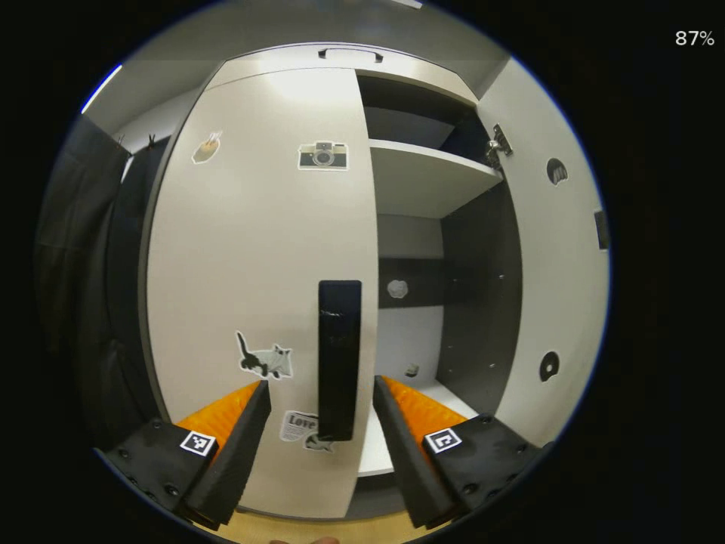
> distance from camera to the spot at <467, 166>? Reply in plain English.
Estimated at 29.2 cm.
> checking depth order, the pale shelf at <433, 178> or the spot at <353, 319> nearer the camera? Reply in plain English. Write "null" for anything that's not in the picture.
Should be the spot at <353, 319>.
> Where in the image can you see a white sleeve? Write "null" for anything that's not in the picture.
null
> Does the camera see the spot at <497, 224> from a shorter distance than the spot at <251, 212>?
nope
